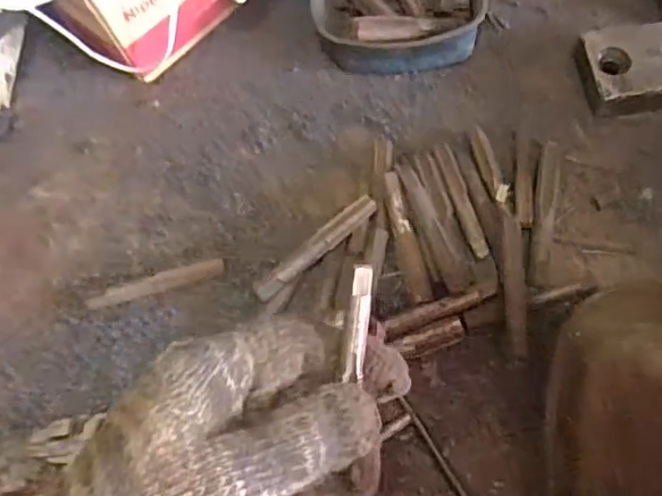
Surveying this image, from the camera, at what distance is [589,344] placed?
440 millimetres

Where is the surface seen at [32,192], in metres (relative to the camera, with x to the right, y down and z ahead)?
(-0.234, -0.047, 0.563)

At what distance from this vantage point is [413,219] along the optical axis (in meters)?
0.485

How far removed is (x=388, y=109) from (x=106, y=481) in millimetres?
383

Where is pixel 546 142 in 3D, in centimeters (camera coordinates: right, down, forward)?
(17.8, -8.7, 50.2)

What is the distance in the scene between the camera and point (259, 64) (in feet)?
1.908

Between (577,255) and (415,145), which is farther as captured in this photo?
(415,145)

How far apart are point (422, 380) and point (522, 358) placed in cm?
7.2

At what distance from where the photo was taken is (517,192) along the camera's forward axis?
490 mm

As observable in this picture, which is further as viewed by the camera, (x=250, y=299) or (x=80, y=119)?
(x=80, y=119)

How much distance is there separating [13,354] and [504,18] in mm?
477

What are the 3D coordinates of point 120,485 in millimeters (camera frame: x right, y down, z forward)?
(-70, 81, 244)

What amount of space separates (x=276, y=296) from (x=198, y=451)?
23.5 cm

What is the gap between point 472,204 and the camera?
492 millimetres

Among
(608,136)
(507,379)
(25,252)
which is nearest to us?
(507,379)

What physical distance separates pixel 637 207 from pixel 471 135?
0.146m

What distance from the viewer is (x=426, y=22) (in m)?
0.507

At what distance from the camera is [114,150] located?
0.567 m

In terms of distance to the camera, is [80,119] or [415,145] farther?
[80,119]

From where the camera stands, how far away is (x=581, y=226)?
47.7 cm

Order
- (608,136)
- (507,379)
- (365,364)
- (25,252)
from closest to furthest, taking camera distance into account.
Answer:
(365,364) < (507,379) < (608,136) < (25,252)

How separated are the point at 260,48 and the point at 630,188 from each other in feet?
1.137

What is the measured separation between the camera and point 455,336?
454 mm
